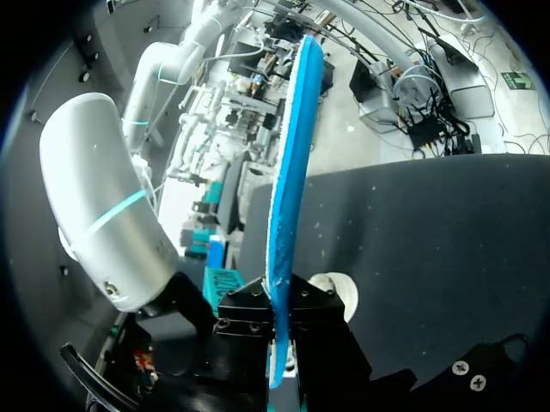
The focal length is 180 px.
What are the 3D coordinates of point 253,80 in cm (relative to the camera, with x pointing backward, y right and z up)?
(-194.6, -35.6, 175.2)

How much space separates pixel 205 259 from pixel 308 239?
5.941 feet

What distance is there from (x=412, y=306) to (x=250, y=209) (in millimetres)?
754

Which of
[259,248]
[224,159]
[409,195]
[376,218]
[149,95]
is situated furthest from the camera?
[224,159]

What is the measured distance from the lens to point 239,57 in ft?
4.86

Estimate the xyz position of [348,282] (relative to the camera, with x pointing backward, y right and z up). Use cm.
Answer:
(-23.6, 9.8, -10.3)

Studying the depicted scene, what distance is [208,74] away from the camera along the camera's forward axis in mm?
3926

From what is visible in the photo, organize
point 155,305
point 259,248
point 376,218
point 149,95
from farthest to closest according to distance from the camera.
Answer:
point 149,95 → point 259,248 → point 376,218 → point 155,305

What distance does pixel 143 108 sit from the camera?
2.50 meters

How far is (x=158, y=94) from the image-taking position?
284.6 centimetres

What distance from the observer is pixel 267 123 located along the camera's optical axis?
2.24 m

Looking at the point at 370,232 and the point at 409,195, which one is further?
the point at 370,232

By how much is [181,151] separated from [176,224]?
4.00 metres

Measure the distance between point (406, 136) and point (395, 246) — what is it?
3.032 feet

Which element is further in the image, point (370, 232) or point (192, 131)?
point (192, 131)

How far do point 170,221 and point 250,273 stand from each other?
190.30 inches

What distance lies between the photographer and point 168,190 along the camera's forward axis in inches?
171.23

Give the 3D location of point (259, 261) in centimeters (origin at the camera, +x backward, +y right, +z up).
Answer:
(-58.7, -6.9, -16.6)

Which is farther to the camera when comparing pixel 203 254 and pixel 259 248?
pixel 203 254

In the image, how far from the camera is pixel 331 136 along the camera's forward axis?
1581 millimetres

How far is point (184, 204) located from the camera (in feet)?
14.98

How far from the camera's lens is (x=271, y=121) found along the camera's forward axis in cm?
224.6

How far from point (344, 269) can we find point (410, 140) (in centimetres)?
90.9
